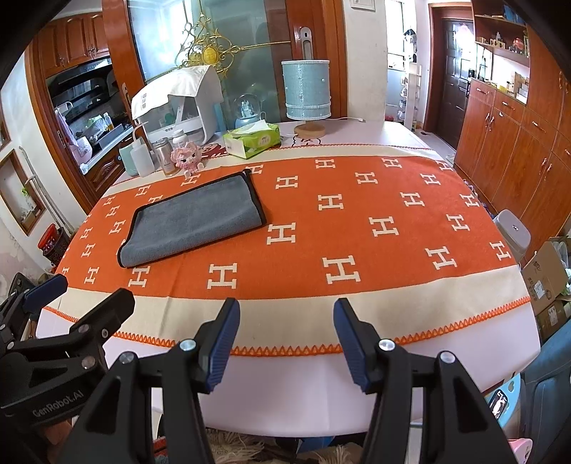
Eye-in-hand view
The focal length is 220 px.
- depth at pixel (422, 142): 565 mm
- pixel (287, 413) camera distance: 189 mm
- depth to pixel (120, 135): 1285 mm
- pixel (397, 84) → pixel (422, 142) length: 2690 mm
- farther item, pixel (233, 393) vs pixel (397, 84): Pixel (397, 84)
